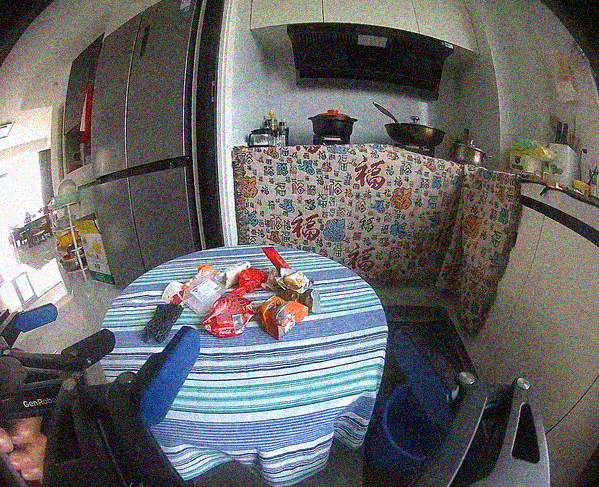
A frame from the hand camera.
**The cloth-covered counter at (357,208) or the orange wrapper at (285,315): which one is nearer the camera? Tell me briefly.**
The orange wrapper, by the look of it.

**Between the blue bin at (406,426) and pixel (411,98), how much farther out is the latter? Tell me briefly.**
My estimate is 26.4 inches.

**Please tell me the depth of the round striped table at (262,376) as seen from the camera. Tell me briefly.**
Somewhere near 12.8 inches.

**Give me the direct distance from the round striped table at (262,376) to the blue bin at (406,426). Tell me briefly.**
My estimate is 22.9 inches.

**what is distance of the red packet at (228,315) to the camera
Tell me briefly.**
16.3 inches or so.

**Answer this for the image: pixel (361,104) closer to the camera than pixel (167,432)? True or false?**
false

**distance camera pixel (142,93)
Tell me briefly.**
About 31.1 inches.

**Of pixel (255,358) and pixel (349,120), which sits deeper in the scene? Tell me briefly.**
Farther: pixel (349,120)

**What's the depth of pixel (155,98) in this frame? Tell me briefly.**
Depth: 31.4 inches.

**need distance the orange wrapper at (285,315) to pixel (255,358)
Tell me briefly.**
Just about 3.9 inches.

